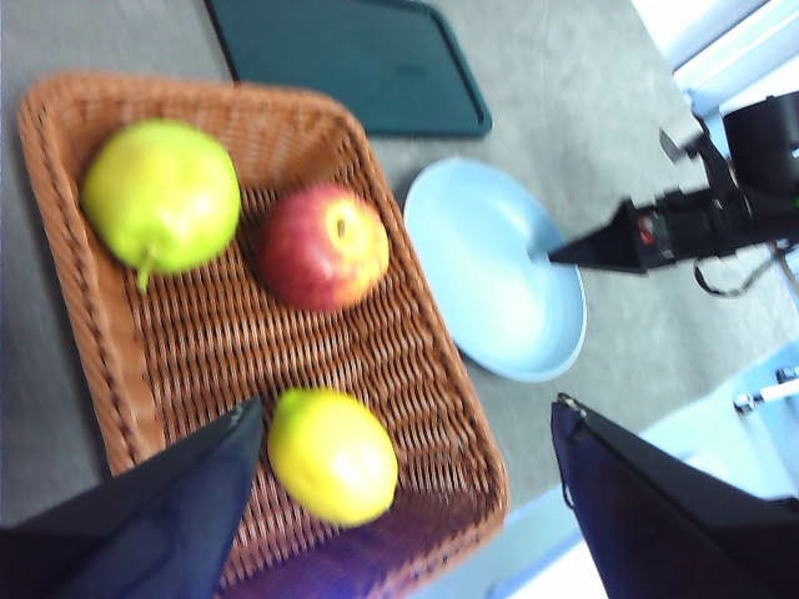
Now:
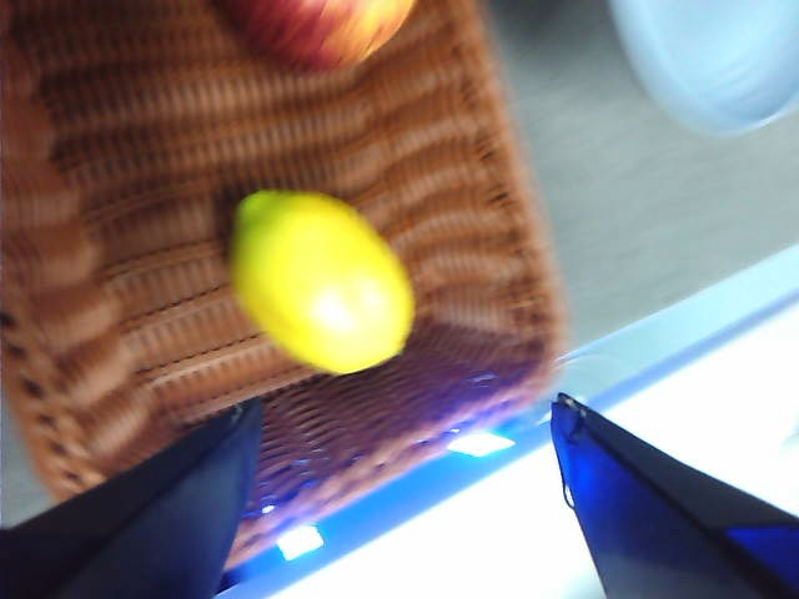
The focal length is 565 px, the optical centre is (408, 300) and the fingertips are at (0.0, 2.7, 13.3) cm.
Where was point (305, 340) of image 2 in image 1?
[327, 491]
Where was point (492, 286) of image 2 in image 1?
[450, 451]
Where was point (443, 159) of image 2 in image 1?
[411, 361]
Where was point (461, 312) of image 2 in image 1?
[430, 478]
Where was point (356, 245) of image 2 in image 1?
[361, 420]
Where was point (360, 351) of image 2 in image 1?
[365, 500]
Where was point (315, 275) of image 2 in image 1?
[335, 441]
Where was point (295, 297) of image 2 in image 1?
[321, 458]
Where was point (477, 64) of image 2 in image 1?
[428, 300]
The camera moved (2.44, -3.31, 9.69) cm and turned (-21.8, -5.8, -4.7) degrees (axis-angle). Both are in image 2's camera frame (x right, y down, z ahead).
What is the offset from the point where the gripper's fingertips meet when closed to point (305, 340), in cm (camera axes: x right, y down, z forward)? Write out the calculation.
Match in image 1: (327, 491)
Lens distortion: small
With the camera's turn undone = (327, 491) rotated by (21.8, 5.8, 4.7) degrees = (382, 264)
Parallax in x = 382 - 305 = 77 px
Pixels from centre = 382 - 408 = -26 px
Depth = (focal length * move right - pixels from centre * move ahead) / parallax = (565 * 2.44 - (-26) * 9.69) / 77 = (1378.6 - (-251.94)) / 77 = 1630.54 / 77 = 21.2 cm
Right of the camera = (x - centre x) * depth / focal length = (305 - 408) * 21.2 / 565 = -3.9 cm
Down from the camera = (y - centre y) * depth / focal length = (340 - 300) * 21.2 / 565 = 1.5 cm
From the fingertips = (right, down, depth) - fingertips = (-3.9, 1.5, 21.2) - (0.0, 2.7, 13.3) = (-3.9, -1.2, 7.9) cm
Would closing now pinch that exact spot? no
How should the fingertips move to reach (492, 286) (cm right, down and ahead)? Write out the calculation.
Match in image 1: (450, 451)
Lens distortion: small
With the camera's turn undone = (450, 451) rotated by (21.8, 5.8, 4.7) degrees = (503, 238)
Parallax in y = 238 - 286 = -48 px
Pixels from centre = 238 - 300 = -62 px
Depth = (focal length * move down - pixels from centre * move ahead) / parallax = (565 * (-3.31) - (-62) * 9.69) / (-48) = (-1870.15 - (-600.78)) / (-48) = -1269.37 / (-48) = 26.4 cm
Right of the camera = (x - centre x) * depth / focal length = (492 - 408) * 26.4 / 565 = 3.9 cm
Down from the camera = (y - centre y) * depth / focal length = (286 - 300) * 26.4 / 565 = -0.7 cm
From the fingertips = (right, down, depth) - fingertips = (3.9, -0.7, 26.4) - (0.0, 2.7, 13.3) = (3.9, -3.4, 13.1) cm
Would closing now pinch that exact spot? no
